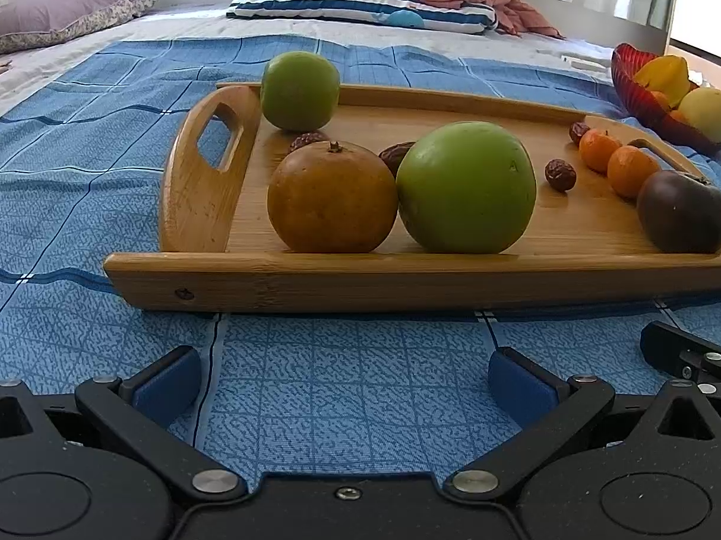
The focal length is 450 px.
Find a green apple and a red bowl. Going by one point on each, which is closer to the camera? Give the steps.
Green apple: at (467, 189), depth ≈ 16.4 cm
Red bowl: at (628, 60), depth ≈ 51.5 cm
Comparison: 16.4 < 51.5
Closer to the camera: green apple
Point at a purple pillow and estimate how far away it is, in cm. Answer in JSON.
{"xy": [57, 15], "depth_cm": 87.4}
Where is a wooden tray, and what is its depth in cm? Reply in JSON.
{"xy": [216, 218], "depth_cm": 20.0}
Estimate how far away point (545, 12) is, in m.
1.457
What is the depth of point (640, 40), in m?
1.470
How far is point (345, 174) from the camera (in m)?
0.168
